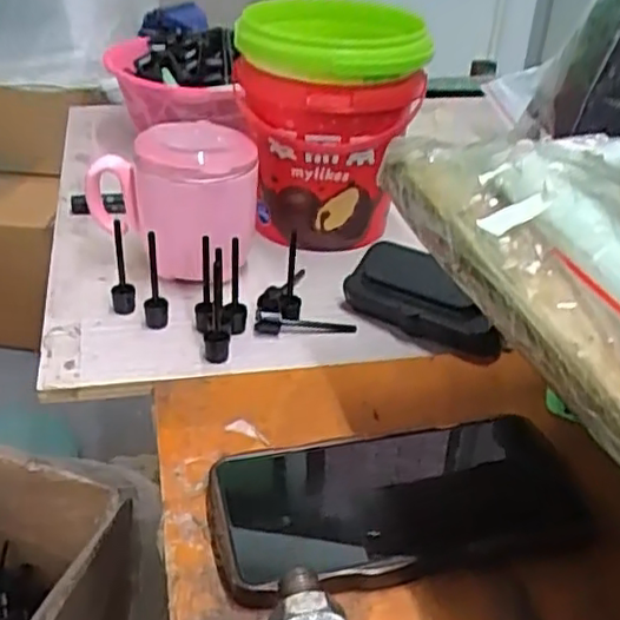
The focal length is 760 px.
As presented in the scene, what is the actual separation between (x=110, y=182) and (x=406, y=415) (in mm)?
301

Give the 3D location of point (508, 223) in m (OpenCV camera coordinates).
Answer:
(0.073, -0.032, 0.281)

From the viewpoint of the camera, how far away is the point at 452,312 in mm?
450

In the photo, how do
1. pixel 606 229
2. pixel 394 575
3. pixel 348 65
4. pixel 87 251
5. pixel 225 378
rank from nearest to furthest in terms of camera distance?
1. pixel 606 229
2. pixel 394 575
3. pixel 225 378
4. pixel 348 65
5. pixel 87 251

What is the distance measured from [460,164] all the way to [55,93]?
1.195m

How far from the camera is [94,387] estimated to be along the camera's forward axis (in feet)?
1.388

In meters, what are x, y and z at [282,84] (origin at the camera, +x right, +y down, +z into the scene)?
(-0.018, -0.146, 0.492)

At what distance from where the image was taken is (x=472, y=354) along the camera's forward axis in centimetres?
45.5

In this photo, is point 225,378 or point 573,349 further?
point 225,378

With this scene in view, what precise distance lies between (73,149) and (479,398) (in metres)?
0.454

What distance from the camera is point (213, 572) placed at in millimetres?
320

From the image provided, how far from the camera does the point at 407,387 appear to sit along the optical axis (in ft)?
1.398

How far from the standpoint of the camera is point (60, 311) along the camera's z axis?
47.4 cm

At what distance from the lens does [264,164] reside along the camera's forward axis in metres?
0.534

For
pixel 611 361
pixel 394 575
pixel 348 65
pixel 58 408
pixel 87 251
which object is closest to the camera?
pixel 611 361

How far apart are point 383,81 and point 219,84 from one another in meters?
0.210

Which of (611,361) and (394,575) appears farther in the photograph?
(394,575)

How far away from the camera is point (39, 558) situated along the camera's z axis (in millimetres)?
862

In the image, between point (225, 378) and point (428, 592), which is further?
point (225, 378)

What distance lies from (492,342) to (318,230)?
0.528 ft

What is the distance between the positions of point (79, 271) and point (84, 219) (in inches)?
2.69

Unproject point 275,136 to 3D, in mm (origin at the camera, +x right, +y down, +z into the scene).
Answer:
(-24, -118, 517)

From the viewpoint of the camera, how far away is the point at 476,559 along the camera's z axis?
1.067 ft
